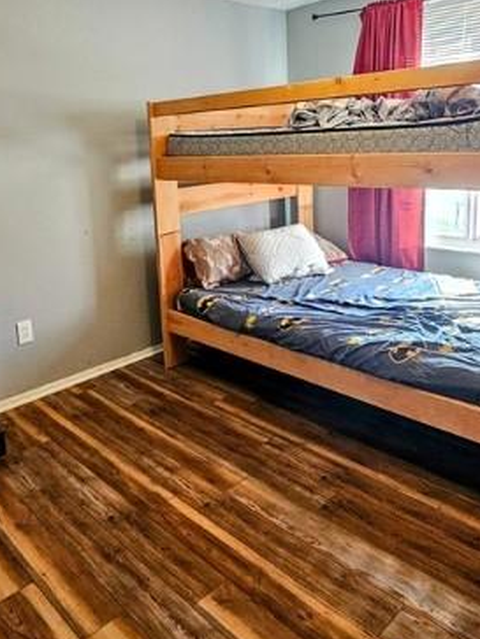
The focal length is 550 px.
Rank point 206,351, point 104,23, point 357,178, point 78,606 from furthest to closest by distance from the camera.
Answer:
point 206,351 > point 104,23 > point 357,178 > point 78,606

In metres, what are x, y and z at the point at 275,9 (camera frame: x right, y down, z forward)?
(0.27, -2.37, 3.86)

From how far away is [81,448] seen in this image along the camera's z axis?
2.59 meters

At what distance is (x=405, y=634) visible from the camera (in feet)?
5.60

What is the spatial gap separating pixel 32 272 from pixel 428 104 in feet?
7.01

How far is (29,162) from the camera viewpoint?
109 inches

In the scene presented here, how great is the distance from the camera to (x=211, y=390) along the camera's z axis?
3103 millimetres

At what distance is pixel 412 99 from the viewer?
230 cm

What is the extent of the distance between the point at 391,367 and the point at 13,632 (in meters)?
1.62

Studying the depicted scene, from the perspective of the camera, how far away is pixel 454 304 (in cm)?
290

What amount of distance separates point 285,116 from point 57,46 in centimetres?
151

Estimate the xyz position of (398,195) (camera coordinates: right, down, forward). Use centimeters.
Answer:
(101, -82, 349)

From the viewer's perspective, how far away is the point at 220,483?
7.64 feet

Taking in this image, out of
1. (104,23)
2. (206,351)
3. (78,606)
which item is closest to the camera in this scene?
(78,606)

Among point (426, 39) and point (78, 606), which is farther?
point (426, 39)

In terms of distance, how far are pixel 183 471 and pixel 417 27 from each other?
114 inches

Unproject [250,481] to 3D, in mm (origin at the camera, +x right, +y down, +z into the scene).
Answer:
(32, 628, 2342)

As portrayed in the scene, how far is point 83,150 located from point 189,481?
1.88 m

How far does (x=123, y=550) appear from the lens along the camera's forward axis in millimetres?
1996

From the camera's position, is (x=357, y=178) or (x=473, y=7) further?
(x=473, y=7)

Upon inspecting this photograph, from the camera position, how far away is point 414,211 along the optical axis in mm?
3508

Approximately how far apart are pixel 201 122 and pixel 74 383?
5.76 feet

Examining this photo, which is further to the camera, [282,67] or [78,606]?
[282,67]
